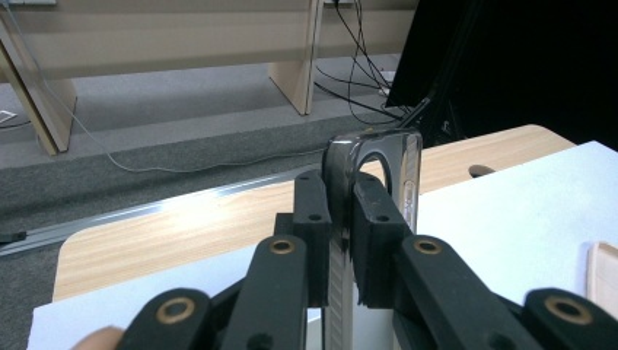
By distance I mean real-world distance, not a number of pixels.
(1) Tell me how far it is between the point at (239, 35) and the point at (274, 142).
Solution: Around 0.51 m.
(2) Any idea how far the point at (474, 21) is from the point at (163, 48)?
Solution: Around 1.26 m.
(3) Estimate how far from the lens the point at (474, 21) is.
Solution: Around 1.20 m.
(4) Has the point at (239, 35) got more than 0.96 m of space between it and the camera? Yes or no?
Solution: Yes.
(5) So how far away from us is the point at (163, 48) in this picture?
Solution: Around 1.34 m.
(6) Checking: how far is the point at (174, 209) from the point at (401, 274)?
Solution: Around 0.36 m.
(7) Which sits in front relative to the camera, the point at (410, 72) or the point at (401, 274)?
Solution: The point at (401, 274).
